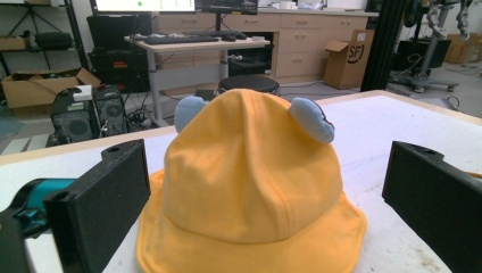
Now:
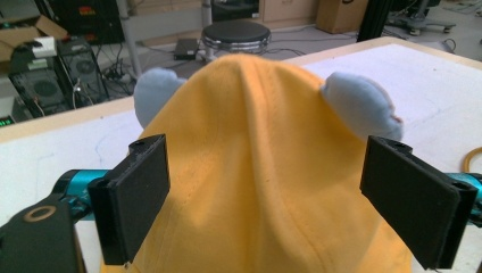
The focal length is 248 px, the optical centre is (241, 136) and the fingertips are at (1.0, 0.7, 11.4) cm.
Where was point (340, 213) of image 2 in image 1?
[300, 183]
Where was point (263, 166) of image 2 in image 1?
[251, 148]
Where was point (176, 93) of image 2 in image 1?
[202, 110]
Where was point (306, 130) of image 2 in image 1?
[280, 133]
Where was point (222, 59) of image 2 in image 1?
[230, 91]
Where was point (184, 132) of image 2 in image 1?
[205, 133]
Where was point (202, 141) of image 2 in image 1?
[216, 139]
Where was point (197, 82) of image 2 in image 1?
[215, 103]
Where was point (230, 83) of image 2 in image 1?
[234, 103]
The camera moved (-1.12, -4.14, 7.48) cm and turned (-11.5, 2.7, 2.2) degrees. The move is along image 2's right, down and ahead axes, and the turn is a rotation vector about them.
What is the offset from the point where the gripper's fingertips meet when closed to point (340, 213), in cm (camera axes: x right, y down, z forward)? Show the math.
Match in image 1: (300, 183)
Lens distortion: small
With the camera's turn undone = (300, 183) rotated by (11.5, -2.7, -2.2) degrees = (288, 130)
Shift in y = 130 - 213 = -83 px
Pixels from centre = 130 - 136 = -6 px
Depth = (focal length · move down - pixels from centre · move ahead) / shift = (248 · (-4.14) - (-6) · 7.48) / (-83) = (-1026.72 - (-44.88)) / (-83) = -981.84 / (-83) = 11.8 cm
Right of the camera = (x - centre x) · depth / focal length = (340 - 241) · 11.8 / 248 = 4.7 cm
Down from the camera = (y - centre y) · depth / focal length = (213 - 136) · 11.8 / 248 = 3.7 cm
Offset = (right, down, depth) - fingertips = (4.7, 3.7, 11.8) - (1.0, 0.7, 11.4) = (3.7, 3.0, 0.4) cm
Would the fingertips close on that exact spot? no
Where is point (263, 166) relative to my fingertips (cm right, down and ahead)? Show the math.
Match in image 1: (251, 148)
Lens distortion: small
With the camera's turn undone = (251, 148) rotated by (11.5, -2.7, -2.2) degrees = (239, 98)
Shift in y = 98 - 166 = -68 px
Pixels from centre = 98 - 136 = -38 px
Depth = (focal length · move down - pixels from centre · move ahead) / shift = (248 · (-4.14) - (-38) · 7.48) / (-68) = (-1026.72 - (-284.24)) / (-68) = -742.48 / (-68) = 10.9 cm
Right of the camera = (x - centre x) · depth / focal length = (263 - 241) · 10.9 / 248 = 1.0 cm
Down from the camera = (y - centre y) · depth / focal length = (166 - 136) · 10.9 / 248 = 1.3 cm
Offset = (right, down, depth) - fingertips = (1.0, 1.3, 10.9) - (1.0, 0.7, 11.4) = (0.0, 0.6, -0.5) cm
Would the fingertips close on that exact spot? yes
